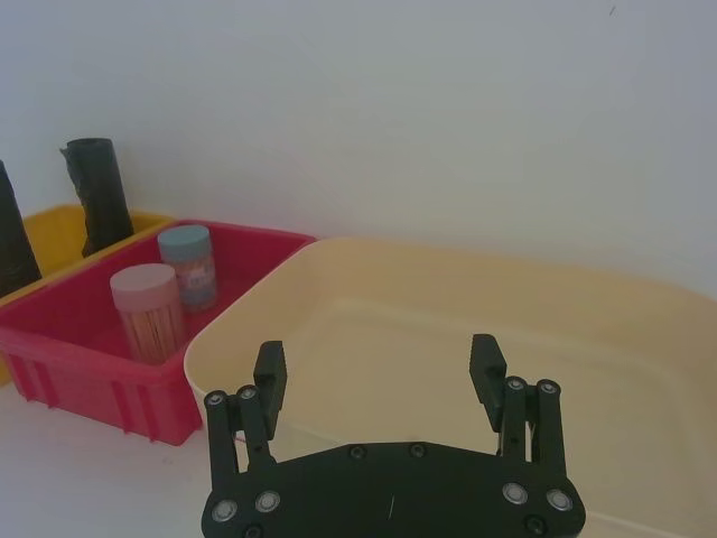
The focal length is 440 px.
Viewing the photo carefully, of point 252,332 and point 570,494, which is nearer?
point 570,494

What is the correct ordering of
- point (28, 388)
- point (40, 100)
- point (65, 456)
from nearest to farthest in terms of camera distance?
point (65, 456) < point (28, 388) < point (40, 100)

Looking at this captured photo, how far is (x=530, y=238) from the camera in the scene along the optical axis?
40.0 cm

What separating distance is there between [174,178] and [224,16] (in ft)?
0.629

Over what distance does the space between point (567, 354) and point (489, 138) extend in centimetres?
20.5

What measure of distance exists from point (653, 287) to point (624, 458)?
146 millimetres

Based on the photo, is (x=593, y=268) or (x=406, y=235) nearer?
(x=593, y=268)

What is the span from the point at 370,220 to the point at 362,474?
0.354m

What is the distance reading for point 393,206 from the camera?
1.426 feet

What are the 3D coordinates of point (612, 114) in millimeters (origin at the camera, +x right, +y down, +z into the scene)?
(195, -119, 337)

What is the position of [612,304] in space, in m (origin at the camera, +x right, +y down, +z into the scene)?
(0.219, 0.031, 0.381)

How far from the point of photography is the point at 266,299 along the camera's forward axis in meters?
0.357

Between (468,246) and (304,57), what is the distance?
0.233m

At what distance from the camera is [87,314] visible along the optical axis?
40.1 cm

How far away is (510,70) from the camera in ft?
1.153

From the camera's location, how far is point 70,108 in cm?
51.9

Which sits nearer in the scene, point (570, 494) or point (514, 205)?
point (570, 494)

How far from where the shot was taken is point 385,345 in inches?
16.17

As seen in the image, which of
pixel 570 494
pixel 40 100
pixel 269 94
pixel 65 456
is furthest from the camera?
pixel 40 100

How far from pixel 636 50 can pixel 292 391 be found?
1.199ft

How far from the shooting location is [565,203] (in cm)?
37.7

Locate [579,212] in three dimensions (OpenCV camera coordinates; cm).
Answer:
(18.8, -4.9, 37.6)

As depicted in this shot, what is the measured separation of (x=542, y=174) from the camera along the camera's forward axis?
1.228ft
